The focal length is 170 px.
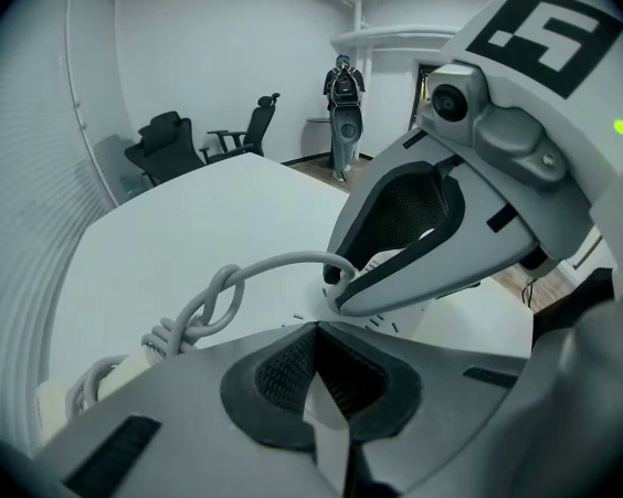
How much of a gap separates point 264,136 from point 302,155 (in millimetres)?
774

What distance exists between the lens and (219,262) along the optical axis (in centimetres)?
20.6

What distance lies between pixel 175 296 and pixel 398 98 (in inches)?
127.74

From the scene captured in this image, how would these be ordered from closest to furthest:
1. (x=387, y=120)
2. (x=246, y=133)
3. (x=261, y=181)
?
(x=261, y=181) → (x=246, y=133) → (x=387, y=120)

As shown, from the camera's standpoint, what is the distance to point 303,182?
14.04 inches

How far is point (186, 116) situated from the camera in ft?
4.03

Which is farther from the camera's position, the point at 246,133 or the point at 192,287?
the point at 246,133

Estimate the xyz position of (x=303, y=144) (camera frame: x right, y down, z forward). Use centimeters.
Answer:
(-14.5, -174.8, 245.5)

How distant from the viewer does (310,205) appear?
298mm

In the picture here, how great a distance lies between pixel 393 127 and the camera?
2.13 metres

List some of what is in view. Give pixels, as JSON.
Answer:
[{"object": "white power strip", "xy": [402, 318]}]

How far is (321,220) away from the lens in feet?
0.89

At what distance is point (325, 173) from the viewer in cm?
236.9

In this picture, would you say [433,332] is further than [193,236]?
No

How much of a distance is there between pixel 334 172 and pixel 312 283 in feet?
7.55

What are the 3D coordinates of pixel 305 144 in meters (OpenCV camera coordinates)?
(-0.109, -1.764, 2.477)

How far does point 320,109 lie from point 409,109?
1.42m

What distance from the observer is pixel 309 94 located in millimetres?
1939
